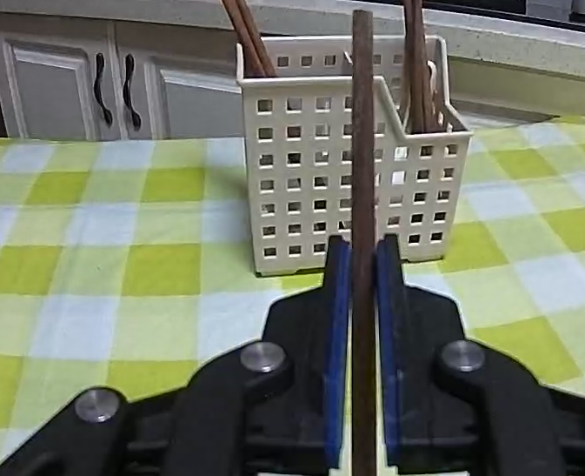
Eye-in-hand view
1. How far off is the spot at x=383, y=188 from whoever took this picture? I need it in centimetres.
about 34.4 centimetres
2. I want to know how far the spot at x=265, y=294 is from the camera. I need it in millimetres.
about 369 millimetres
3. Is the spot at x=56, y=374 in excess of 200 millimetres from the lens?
yes
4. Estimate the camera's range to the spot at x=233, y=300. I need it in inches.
about 14.3 inches
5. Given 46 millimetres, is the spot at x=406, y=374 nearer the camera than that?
no
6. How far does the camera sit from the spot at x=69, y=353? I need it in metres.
about 0.320 metres
